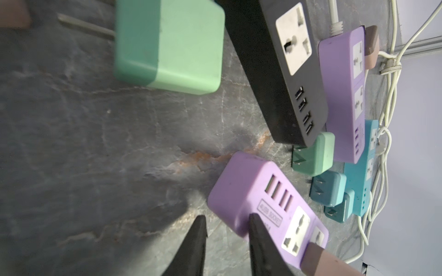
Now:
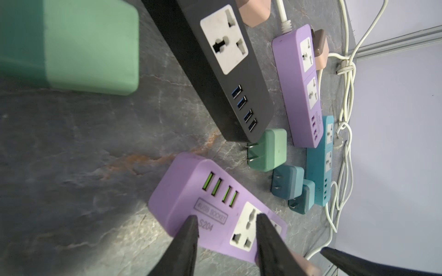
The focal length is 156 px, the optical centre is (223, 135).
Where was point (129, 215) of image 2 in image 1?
[192, 209]
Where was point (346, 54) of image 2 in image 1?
[392, 51]
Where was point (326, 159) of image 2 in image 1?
[367, 167]
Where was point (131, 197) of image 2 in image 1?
[194, 192]
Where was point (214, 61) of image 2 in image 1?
[284, 61]
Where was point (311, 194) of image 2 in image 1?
[350, 203]
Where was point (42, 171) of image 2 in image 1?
[131, 163]
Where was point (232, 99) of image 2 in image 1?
[294, 101]
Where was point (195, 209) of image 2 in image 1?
[257, 209]
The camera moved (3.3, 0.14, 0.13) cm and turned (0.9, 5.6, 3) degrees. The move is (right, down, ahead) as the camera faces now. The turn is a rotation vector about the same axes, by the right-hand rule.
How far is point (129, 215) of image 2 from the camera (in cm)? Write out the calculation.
In image 1: (192, 209)
Lens distortion: small, but non-square pixels can throw off triangulation
Estimated depth ≈ 10.3 cm
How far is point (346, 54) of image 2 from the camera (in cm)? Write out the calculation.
In image 1: (392, 51)
Lens distortion: small, but non-square pixels can throw off triangulation
Estimated depth ≈ 44.1 cm
